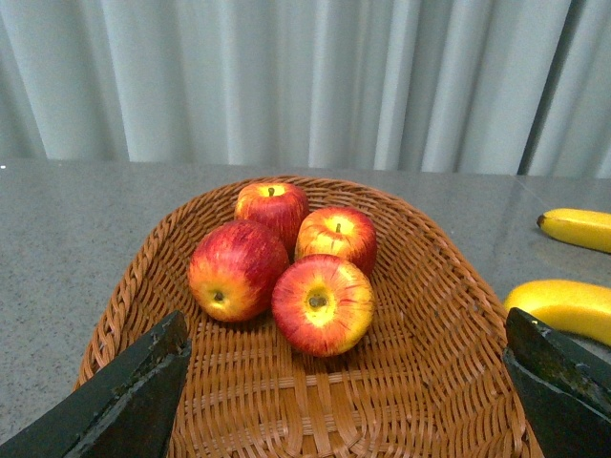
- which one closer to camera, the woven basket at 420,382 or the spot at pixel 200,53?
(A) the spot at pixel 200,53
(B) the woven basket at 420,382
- (B)
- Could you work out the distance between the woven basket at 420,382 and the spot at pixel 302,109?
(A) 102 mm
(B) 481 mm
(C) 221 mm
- (B)
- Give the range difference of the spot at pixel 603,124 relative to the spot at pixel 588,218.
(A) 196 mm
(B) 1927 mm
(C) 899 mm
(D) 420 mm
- (A)
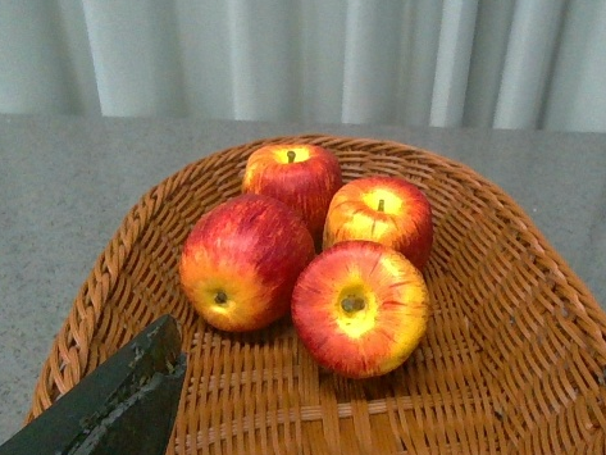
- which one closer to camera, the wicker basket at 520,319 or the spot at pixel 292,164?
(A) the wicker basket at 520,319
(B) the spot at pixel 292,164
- (A)
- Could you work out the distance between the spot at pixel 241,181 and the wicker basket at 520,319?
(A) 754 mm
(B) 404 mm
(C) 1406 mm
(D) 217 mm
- (D)
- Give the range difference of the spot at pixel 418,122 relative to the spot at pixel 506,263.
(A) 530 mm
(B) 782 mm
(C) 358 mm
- (C)
